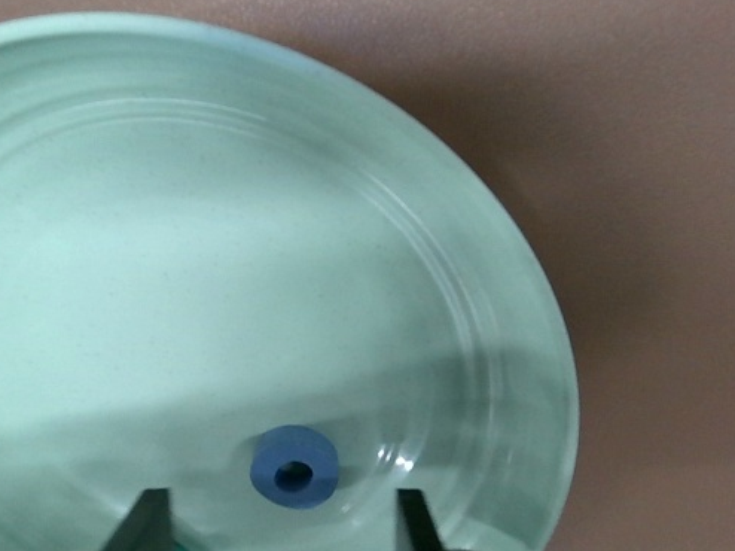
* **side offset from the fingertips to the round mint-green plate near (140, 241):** Left 3 cm
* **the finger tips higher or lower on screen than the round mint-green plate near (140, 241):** Lower
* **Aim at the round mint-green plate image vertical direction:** Up
